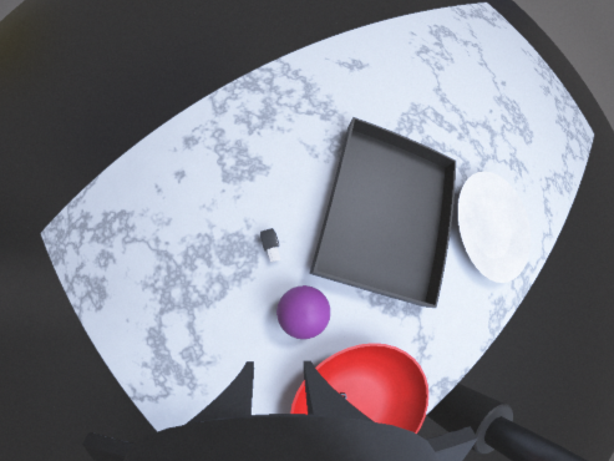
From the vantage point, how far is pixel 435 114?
15.74 inches

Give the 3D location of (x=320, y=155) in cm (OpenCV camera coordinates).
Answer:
(1.8, -9.7, 35.3)

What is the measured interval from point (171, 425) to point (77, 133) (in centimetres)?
147.0

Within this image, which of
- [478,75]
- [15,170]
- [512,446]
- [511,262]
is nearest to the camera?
[512,446]

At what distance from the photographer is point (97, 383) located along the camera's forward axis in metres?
0.82

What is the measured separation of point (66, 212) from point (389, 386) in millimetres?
495

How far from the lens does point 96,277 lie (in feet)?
0.92

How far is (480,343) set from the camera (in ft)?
1.09

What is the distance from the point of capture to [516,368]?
43.00 inches

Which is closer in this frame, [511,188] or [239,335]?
[239,335]

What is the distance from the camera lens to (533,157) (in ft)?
1.40

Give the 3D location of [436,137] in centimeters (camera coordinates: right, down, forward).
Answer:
(20.2, -14.5, 38.9)

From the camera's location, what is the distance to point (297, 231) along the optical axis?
1.076 ft

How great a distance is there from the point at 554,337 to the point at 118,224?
6.862 ft

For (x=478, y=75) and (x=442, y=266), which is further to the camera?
(x=478, y=75)

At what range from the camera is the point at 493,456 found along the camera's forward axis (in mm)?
973

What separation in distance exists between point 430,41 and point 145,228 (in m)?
0.61
